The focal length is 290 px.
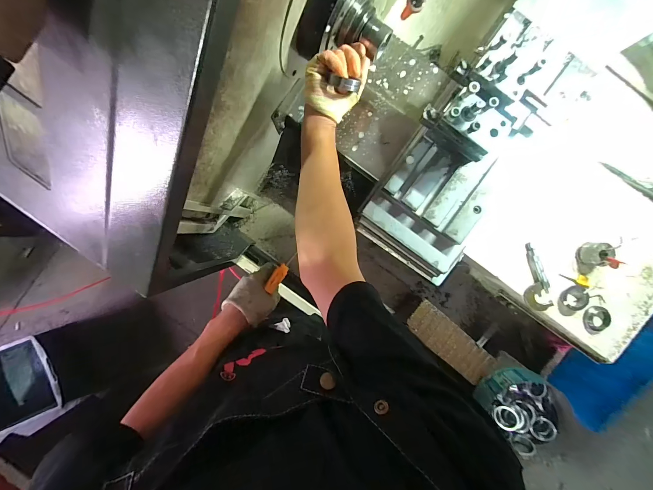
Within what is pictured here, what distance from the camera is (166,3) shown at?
0.548 feet

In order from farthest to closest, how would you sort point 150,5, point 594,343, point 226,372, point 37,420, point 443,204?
1. point 37,420
2. point 594,343
3. point 443,204
4. point 226,372
5. point 150,5

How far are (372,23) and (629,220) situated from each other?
2.036 ft

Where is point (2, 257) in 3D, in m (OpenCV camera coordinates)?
(-1.599, 0.061, 1.451)

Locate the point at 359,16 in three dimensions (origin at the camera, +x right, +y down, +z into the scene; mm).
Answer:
(50, -343, 441)

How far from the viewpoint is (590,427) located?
4.227ft

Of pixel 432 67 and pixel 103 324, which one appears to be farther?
pixel 103 324

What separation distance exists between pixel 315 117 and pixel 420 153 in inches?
8.53

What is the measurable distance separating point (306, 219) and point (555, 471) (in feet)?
6.378

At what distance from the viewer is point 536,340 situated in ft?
2.626

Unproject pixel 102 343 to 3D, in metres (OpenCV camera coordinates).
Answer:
(-1.095, 0.481, 1.437)

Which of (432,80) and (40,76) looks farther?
(432,80)

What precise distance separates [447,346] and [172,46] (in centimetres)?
76.8

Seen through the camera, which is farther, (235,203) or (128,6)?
(235,203)

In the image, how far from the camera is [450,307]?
2.807 ft

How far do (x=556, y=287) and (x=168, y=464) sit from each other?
0.728 meters

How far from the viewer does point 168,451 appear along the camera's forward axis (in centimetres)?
25.7

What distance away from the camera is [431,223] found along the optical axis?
54.8cm

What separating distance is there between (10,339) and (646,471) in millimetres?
2836

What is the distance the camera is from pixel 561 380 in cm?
132.5

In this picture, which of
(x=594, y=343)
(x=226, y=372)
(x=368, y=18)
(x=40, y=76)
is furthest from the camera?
(x=594, y=343)

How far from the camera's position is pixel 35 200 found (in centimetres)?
31.5

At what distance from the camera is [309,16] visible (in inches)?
16.92
